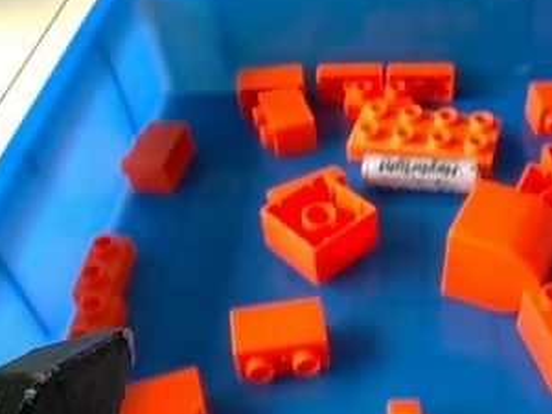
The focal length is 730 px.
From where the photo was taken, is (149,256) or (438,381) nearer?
(438,381)

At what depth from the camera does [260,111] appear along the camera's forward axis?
0.320 m

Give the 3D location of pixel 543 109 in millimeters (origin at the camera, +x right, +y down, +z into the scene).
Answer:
(110, -40, 300)

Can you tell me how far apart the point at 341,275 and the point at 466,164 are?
0.066m

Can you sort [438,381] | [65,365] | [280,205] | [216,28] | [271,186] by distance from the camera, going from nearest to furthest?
[65,365]
[438,381]
[280,205]
[271,186]
[216,28]

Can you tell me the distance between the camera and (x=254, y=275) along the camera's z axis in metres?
0.263

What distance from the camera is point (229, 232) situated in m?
0.282

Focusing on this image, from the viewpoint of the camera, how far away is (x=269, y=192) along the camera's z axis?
27.3 centimetres

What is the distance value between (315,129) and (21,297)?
0.138 metres

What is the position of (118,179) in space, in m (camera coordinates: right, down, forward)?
(-0.063, -0.011, 0.303)

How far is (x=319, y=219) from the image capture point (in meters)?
0.262

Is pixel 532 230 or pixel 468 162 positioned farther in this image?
pixel 468 162

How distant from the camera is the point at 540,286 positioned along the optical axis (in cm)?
22.2

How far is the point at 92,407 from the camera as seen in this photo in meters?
0.082

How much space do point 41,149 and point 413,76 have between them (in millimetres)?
162

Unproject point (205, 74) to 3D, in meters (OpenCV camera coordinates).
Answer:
(-0.033, -0.061, 0.354)

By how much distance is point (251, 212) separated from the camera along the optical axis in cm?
29.0

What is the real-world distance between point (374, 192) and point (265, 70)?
0.287ft

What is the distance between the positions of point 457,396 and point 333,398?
3.8 cm

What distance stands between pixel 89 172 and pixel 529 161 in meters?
0.173

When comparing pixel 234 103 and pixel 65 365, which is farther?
pixel 234 103

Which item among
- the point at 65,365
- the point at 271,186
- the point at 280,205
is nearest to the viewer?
the point at 65,365

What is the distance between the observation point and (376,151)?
298mm
